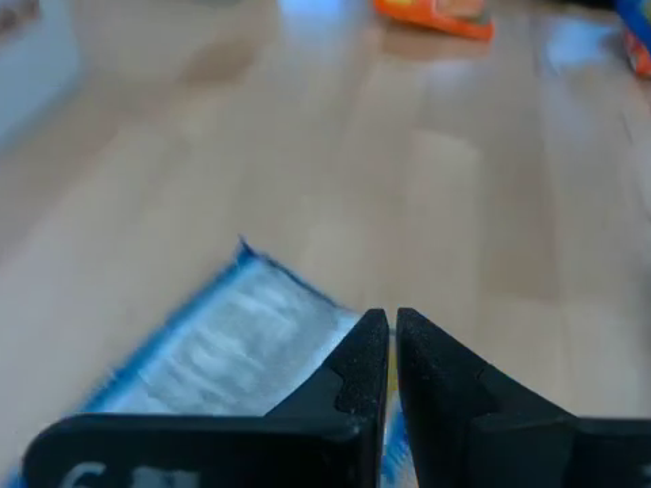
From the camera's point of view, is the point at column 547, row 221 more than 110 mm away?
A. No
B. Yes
B
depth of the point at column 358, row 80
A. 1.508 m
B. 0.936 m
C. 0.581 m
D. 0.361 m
D
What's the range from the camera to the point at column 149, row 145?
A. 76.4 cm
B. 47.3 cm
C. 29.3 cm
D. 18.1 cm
C
